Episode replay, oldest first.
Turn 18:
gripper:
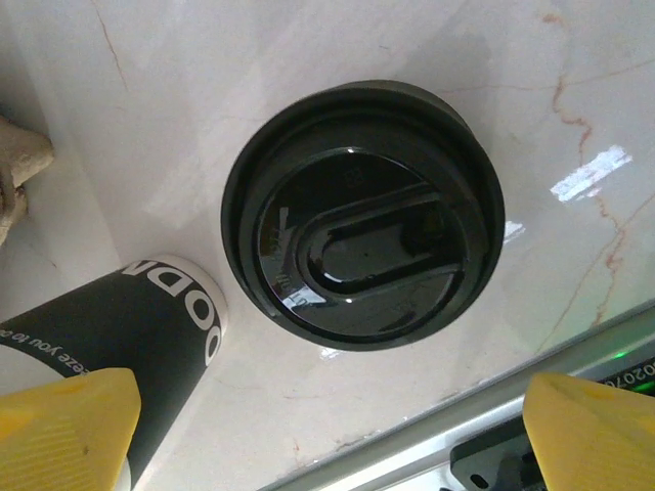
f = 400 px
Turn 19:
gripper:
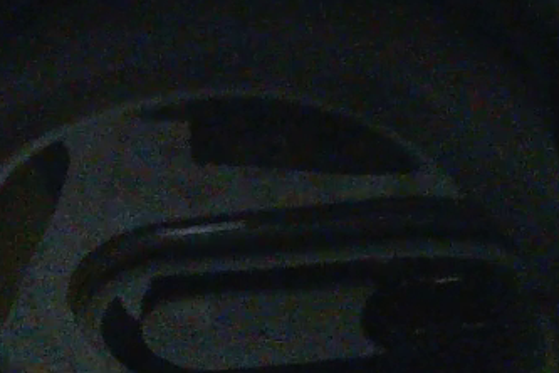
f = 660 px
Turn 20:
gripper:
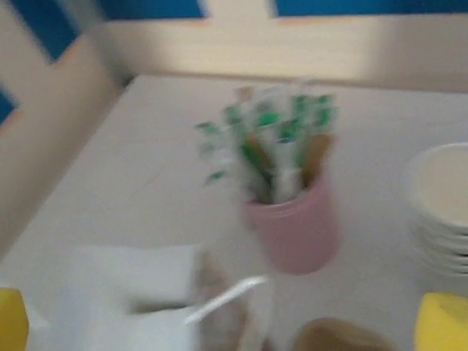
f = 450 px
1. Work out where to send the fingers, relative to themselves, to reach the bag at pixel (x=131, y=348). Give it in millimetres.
56 mm to the left, 170 mm down and 131 mm forward in the hand's frame.
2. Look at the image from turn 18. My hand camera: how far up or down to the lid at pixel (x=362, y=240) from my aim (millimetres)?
I'd say 22 mm up.
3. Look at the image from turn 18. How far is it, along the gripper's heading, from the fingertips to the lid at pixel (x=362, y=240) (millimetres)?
The lid at pixel (x=362, y=240): 34 mm.
